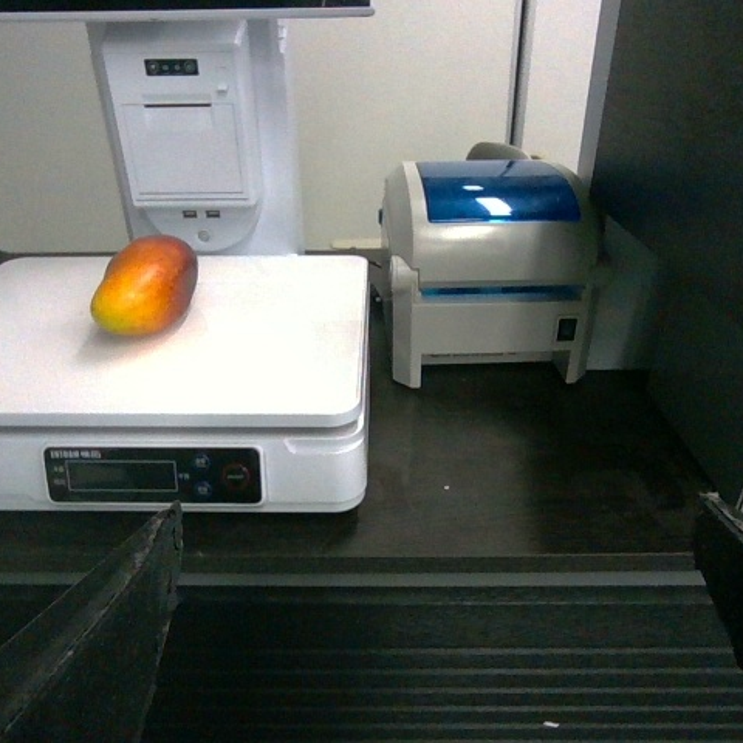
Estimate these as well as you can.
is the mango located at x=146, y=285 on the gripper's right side No
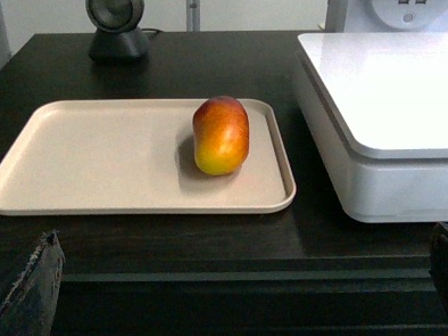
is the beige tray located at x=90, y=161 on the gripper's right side No
